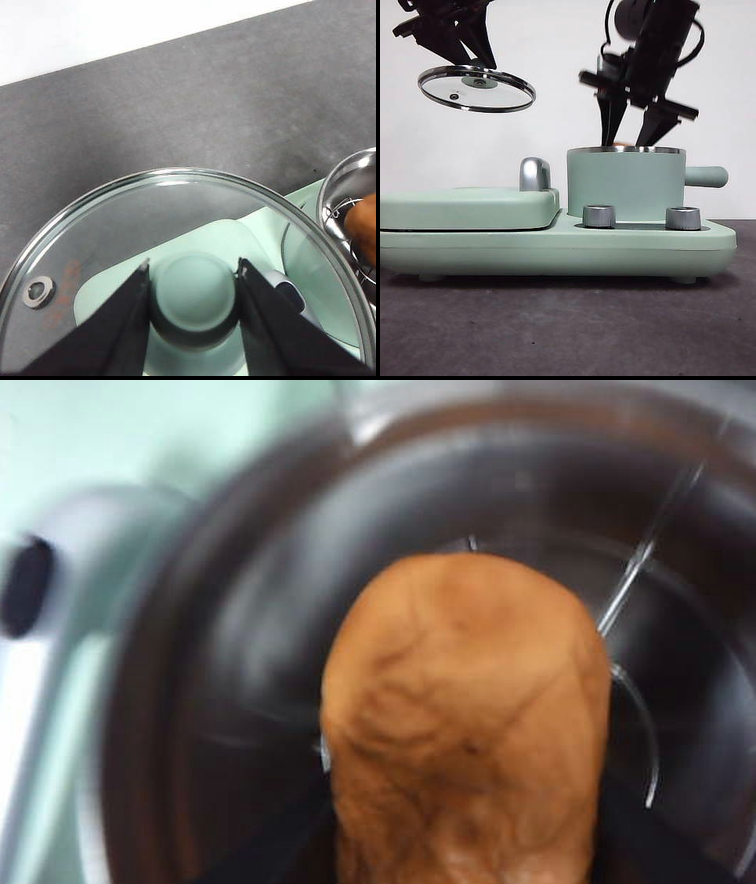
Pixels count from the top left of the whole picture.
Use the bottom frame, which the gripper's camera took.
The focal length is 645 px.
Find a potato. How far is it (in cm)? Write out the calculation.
Location: (467, 761)
Endpoints: (330, 763), (602, 763)
Apparent size = 602 - 330 = 272 px
True size ≈ 4.1 cm
Distance = focal length * true size / apparent size = 645 * 4.1 / 272 = 9.7 cm
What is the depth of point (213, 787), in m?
0.140
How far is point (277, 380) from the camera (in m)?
0.180
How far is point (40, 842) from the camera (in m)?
0.179
